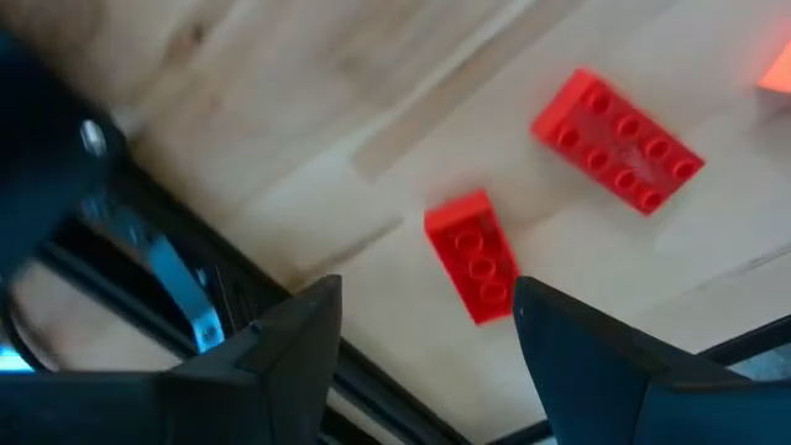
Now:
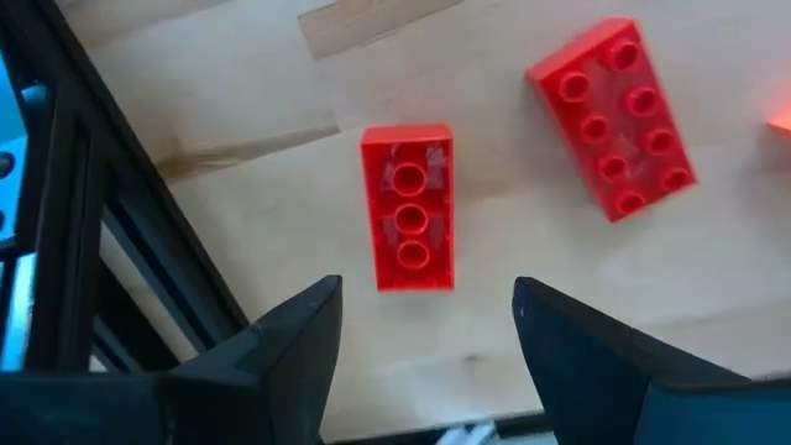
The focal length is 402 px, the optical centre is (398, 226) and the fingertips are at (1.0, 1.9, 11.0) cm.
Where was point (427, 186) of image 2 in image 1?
[484, 241]
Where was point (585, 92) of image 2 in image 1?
[580, 138]
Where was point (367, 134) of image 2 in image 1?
[427, 219]
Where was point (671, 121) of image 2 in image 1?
[662, 130]
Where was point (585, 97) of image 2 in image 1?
[581, 141]
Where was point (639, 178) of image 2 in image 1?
[654, 177]
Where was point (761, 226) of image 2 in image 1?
out of view
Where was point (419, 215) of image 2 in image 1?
[487, 263]
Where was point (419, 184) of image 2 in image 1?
[478, 243]
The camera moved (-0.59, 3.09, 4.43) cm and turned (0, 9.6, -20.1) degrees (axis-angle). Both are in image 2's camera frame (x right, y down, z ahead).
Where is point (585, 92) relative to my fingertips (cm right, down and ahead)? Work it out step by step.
Match in image 1: (580, 138)
Lens distortion: small
Without the rotation = (580, 138) rotated by (0, -9.6, 20.1) degrees = (523, 196)
Disparity in y = 196 − 92 = 104 px
Pixels from centre = 196 − 226 = -30 px
Depth = (focal length × move down − pixels from centre × move ahead) ÷ disparity = (402 × 3.09 − (-30) × 4.43) ÷ 104 = (1242.18 − (-132.9)) ÷ 104 = 1375.08 ÷ 104 = 13.2 cm
Right of the camera = (x − centre x) × depth ÷ focal length = (585 − 398) × 13.2 ÷ 402 = 6.1 cm
Down from the camera = (y − centre y) × depth ÷ focal length = (92 − 226) × 13.2 ÷ 402 = -4.4 cm
From the fingertips = (right, down, depth) − fingertips = (6.1, -4.4, 13.2) − (1.0, 1.9, 11.0) = (5.1, -6.3, 2.2) cm
Would the fingertips close on that exact spot? no
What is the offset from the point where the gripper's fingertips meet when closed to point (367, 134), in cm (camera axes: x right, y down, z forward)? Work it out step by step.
Match in image 1: (427, 219)
Lens distortion: small
Without the rotation = (427, 219) rotated by (0, -9.6, 20.1) degrees = (362, 218)
Disparity in y = 218 − 134 = 84 px
Pixels from centre = 218 − 226 = -8 px
Depth = (focal length × move down − pixels from centre × move ahead) ÷ disparity = (402 × 3.09 − (-8) × 4.43) ÷ 84 = (1242.18 − (-35.44)) ÷ 84 = 1277.62 ÷ 84 = 15.2 cm
Right of the camera = (x − centre x) × depth ÷ focal length = (367 − 398) × 15.2 ÷ 402 = -1.2 cm
Down from the camera = (y − centre y) × depth ÷ focal length = (134 − 226) × 15.2 ÷ 402 = -3.5 cm
From the fingertips = (right, down, depth) − fingertips = (-1.2, -3.5, 15.2) − (1.0, 1.9, 11.0) = (-2.2, -5.4, 4.2) cm
Would the fingertips close on that exact spot? no
